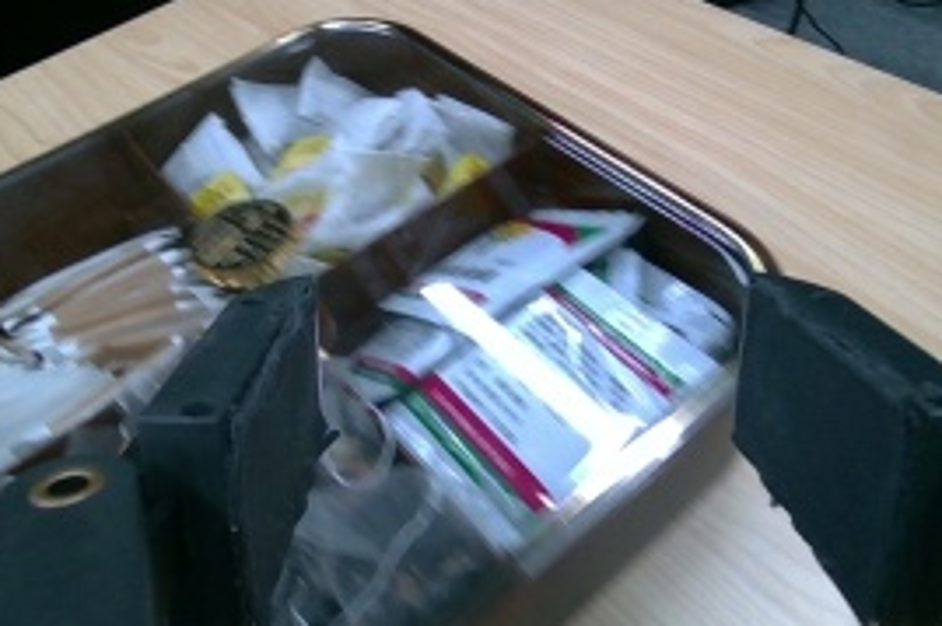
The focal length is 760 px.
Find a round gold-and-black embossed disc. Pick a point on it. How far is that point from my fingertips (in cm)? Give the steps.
Where the fingertips would meet: at (524, 316), depth ≈ 11.2 cm
Round gold-and-black embossed disc: at (239, 239), depth ≈ 23.0 cm
Forward = object depth - fingertip depth = 23.0 - 11.2 = 11.8 cm
Right of the fingertips ≈ -7.7 cm
Down from the fingertips ≈ -1.6 cm
Distance = √(forward² + right² + down²) = √(11.8² + (-7.7)² + (-1.6)²) = 14.2 cm
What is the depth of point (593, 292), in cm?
24.4
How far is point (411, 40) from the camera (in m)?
0.340
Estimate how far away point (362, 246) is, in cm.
26.8
